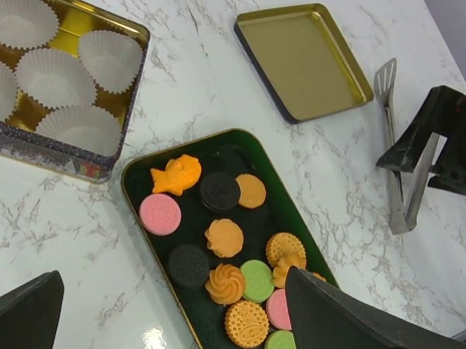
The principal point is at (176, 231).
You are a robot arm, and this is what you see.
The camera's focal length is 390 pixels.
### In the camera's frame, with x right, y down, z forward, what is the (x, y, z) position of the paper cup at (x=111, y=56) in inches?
(-2.8, -7.5, 16.7)

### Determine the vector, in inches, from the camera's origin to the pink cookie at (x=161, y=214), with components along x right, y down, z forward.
(-0.6, -0.7, 15.9)

